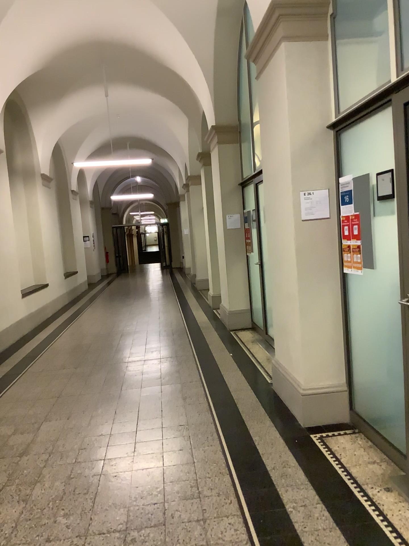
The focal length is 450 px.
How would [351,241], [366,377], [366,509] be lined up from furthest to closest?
1. [366,377]
2. [351,241]
3. [366,509]

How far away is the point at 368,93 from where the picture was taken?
2.66 metres

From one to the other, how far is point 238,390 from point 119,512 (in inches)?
73.8

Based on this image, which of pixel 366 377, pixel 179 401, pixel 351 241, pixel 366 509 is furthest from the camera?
pixel 179 401

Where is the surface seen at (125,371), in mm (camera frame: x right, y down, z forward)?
(-845, 1128, 4906)

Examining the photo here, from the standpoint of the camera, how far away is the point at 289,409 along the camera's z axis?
3.59 m

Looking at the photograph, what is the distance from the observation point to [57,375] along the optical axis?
4.95 metres

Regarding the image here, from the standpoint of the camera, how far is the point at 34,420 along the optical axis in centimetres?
383

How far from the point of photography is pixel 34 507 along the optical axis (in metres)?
2.54

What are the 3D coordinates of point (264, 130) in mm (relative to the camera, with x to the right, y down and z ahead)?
(487, -1100, 3637)

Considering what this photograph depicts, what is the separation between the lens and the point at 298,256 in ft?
10.8

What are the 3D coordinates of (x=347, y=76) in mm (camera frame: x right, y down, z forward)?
(1044, -1382, 3289)

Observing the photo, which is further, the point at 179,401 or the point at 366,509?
the point at 179,401

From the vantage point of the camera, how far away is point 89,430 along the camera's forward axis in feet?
11.5

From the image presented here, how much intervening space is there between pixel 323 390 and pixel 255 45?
2.65m

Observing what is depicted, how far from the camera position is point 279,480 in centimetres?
264

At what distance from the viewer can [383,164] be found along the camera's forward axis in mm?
2625

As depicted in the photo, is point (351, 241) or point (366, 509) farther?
point (351, 241)

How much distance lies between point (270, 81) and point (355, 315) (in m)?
1.87

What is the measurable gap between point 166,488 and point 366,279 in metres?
1.87

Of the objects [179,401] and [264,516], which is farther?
[179,401]

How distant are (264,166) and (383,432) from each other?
7.26 feet

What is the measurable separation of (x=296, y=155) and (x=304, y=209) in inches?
15.3
